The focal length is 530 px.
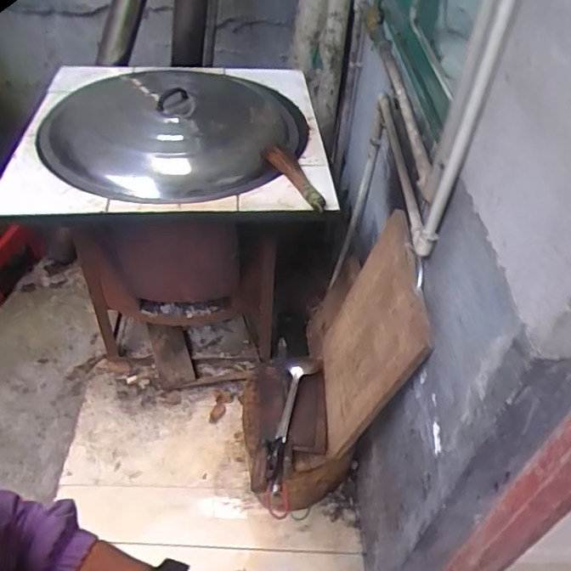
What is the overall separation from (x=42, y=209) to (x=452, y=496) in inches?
36.23

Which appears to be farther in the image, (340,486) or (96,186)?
(340,486)

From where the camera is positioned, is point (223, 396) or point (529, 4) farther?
point (223, 396)

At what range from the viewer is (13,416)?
1447 millimetres

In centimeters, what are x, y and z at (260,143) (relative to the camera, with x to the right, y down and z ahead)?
(-5.8, -32.8, 121.6)

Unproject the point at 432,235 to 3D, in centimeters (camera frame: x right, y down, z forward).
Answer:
(23.4, -7.9, 83.8)

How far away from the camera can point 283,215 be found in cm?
111.2

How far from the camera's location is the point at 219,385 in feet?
4.965

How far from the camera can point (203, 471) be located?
1.361m

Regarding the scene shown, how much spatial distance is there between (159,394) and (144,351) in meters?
0.162

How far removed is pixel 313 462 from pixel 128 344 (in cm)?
75.6

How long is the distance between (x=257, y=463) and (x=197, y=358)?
0.523m

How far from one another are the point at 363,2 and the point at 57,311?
1.324 metres

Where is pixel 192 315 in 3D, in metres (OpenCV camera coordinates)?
(-0.239, 0.078, 1.357)

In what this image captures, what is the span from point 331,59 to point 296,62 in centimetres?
12.0

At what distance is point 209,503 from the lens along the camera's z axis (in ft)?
4.344

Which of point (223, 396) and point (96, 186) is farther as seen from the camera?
point (223, 396)

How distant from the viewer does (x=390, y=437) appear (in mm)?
1075

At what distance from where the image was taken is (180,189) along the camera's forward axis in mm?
1143

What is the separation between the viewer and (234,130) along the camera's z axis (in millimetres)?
1265

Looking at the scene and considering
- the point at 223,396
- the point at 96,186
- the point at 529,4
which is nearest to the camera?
the point at 529,4

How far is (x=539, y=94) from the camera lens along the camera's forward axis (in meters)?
0.560

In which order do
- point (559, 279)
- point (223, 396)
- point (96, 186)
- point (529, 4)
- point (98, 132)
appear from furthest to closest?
point (223, 396) → point (98, 132) → point (96, 186) → point (529, 4) → point (559, 279)
